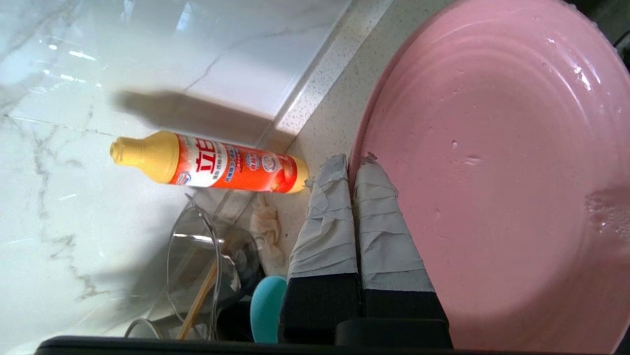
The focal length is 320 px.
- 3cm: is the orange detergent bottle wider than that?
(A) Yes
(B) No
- A
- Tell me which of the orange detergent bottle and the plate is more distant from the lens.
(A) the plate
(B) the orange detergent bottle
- B
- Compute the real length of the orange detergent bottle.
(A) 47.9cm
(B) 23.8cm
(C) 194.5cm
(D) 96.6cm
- B
